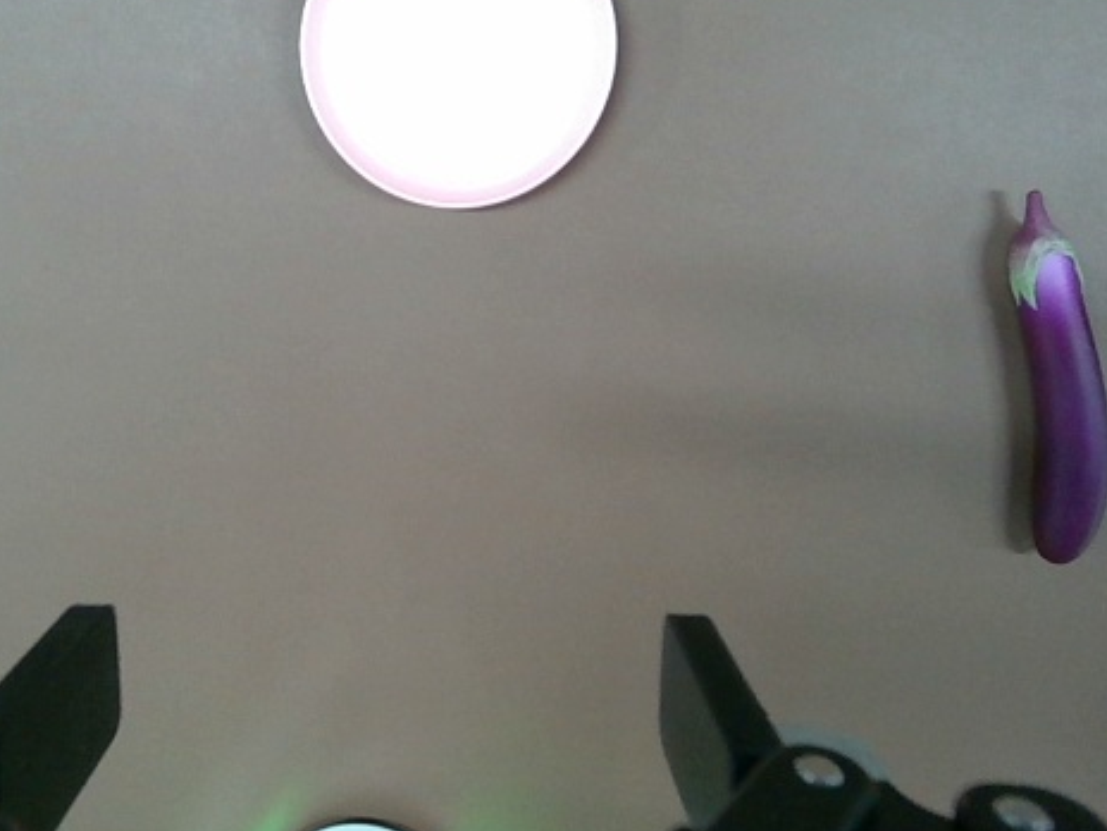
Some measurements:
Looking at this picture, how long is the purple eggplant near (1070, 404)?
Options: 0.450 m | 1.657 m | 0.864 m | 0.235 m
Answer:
0.235 m
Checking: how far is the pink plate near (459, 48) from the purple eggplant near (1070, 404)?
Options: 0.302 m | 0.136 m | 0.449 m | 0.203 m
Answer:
0.449 m
